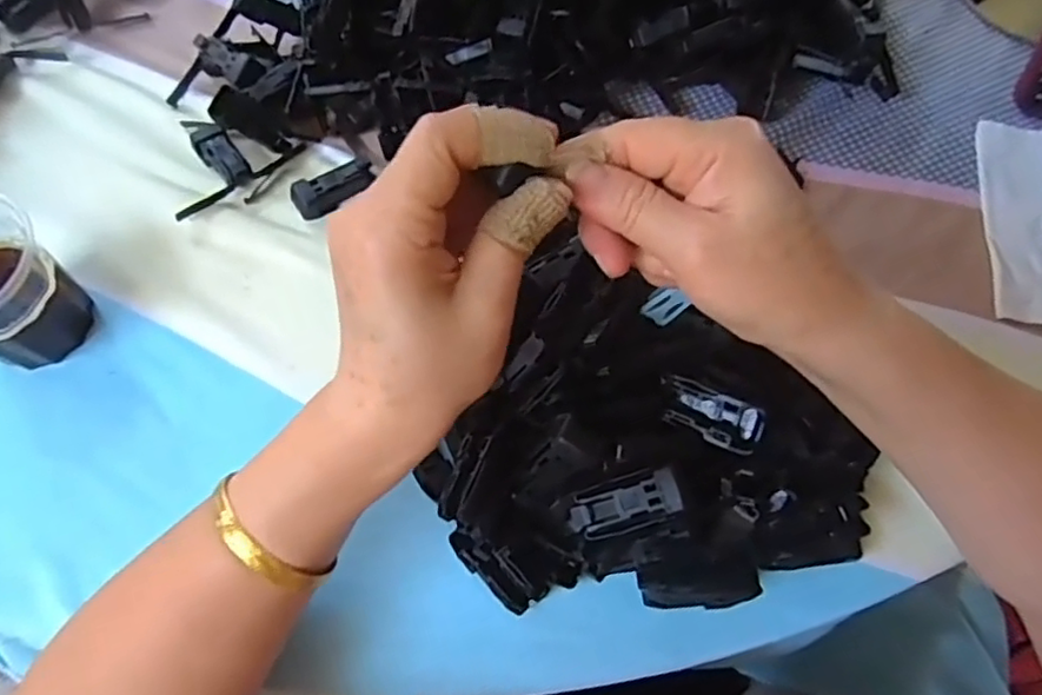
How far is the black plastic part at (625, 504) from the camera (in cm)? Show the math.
Opposite edges: (568, 525), (679, 488)
True size ≈ 4.7 cm
Size in the image = √((679 - 568)² + (525 - 488)²) = 117 px
Focal length ≈ 710 px
Distance = focal length × true size / size in the image = 710 × 4.7 / 117 = 28.5 cm
